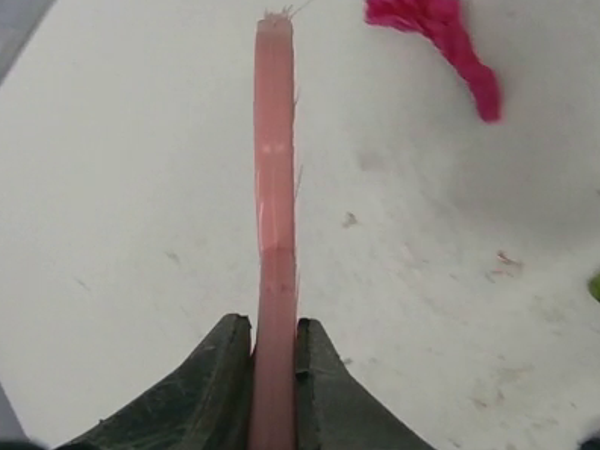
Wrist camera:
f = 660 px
Does pixel x=550, y=21 lie beyond 6.7 inches of the camera? Return a boolean. True
Does pixel x=99, y=0 lie beyond 50 inches of the camera? Return a boolean. False
Does the brush at x=273, y=156 lie beyond 3 inches of the camera? Return a boolean. True
Does pixel x=511, y=221 lie beyond 31 inches of the camera? Return a boolean. False
Does pixel x=118, y=285 lie beyond 10 inches of the camera? Return a boolean. True
